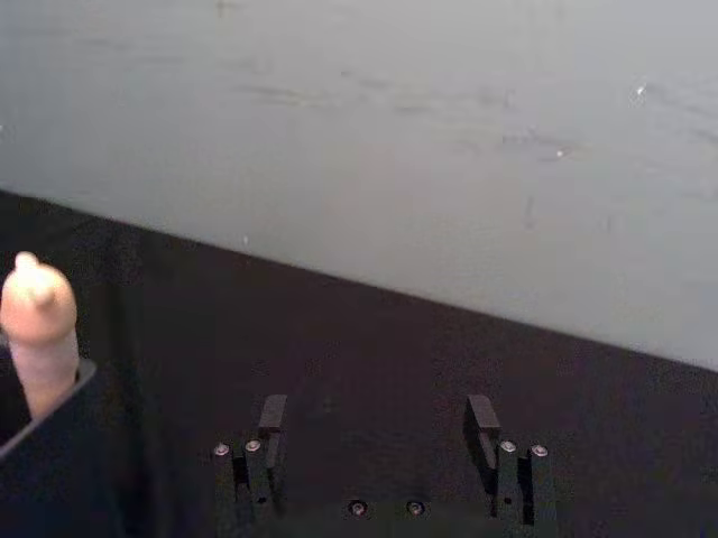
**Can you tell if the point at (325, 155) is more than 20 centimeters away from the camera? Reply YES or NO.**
YES

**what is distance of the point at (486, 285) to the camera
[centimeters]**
About 40.3 centimeters from the camera.

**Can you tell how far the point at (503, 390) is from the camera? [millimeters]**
The camera is 326 millimeters from the point at (503, 390).

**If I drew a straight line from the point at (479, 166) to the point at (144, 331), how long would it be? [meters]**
I'd say 0.290 meters.

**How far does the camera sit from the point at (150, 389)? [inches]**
Close to 11.3 inches.

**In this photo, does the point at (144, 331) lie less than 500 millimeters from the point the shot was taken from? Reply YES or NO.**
YES

